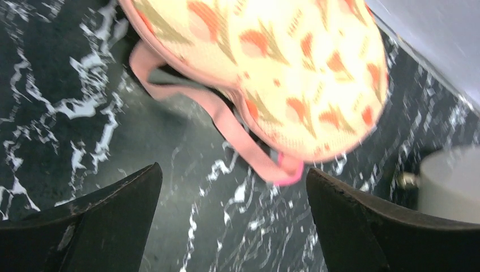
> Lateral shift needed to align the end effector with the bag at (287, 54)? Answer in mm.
It comes to 45 mm right.
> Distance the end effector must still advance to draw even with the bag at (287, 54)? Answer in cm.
I'd say 10.5 cm.
